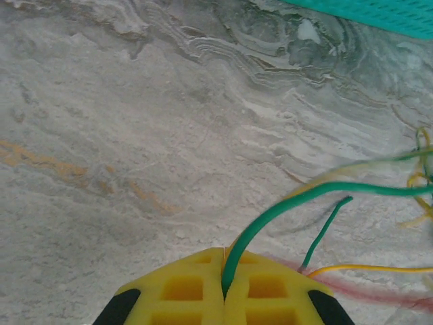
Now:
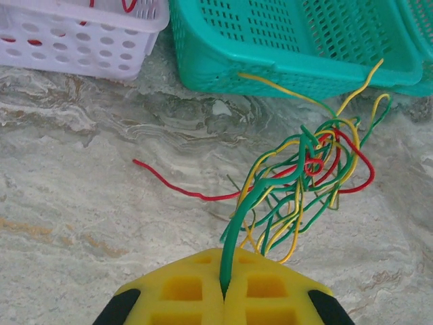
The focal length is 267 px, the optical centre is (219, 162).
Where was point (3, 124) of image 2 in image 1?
[16, 5]
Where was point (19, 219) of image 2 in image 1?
[42, 151]
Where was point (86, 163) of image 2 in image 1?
[133, 82]
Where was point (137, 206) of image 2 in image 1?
[196, 150]
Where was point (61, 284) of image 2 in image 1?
[98, 242]
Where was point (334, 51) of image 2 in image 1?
out of view
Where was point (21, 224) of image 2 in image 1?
[46, 158]
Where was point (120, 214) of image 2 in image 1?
[174, 158]
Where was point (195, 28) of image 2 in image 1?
out of view
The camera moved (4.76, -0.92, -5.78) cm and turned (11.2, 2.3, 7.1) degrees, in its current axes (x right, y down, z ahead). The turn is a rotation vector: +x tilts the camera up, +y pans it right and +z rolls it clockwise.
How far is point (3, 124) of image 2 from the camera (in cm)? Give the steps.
In image 1: (16, 5)
Lens distortion: small
Corrected for the turn = (16, 5) rotated by (-11.2, -2.3, -7.1) degrees = (2, 90)
Parallax in y = 90 - 124 = -34 px
Pixels from centre = 90 - 162 = -72 px
Depth = (focal length · move down - pixels from centre · move ahead) / parallax = (267 · (-0.92) - (-72) · (-5.78)) / (-34) = (-245.64 - 416.16) / (-34) = -661.8 / (-34) = 19.5 cm
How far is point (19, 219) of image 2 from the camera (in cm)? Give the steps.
In image 1: (42, 151)
Lens distortion: small
Corrected for the turn = (42, 151) rotated by (-11.2, -2.3, -7.1) degrees = (26, 228)
Parallax in y = 228 - 219 = 9 px, too small to triangulate
Depth ≈ 17.8 cm
